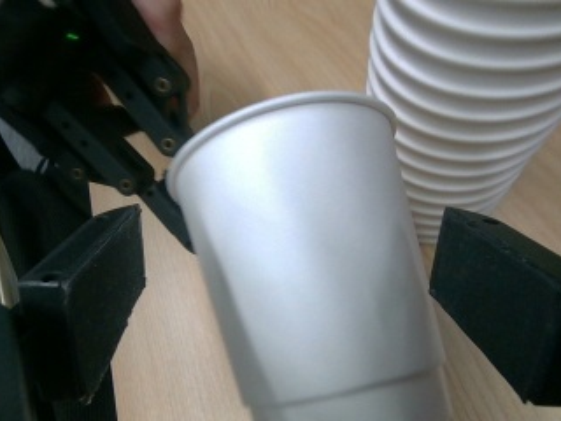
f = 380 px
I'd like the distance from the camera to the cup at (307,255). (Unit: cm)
10.0
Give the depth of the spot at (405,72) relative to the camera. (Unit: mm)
154
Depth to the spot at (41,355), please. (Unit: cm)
6.3
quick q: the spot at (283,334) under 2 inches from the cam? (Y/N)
N
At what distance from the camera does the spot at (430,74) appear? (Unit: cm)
14.7
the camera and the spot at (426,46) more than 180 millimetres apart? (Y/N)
N
